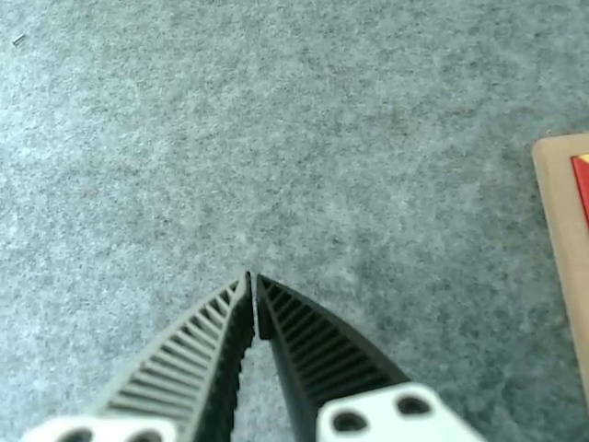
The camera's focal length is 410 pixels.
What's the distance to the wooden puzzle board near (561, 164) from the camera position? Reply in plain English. The depth is 15.5cm.
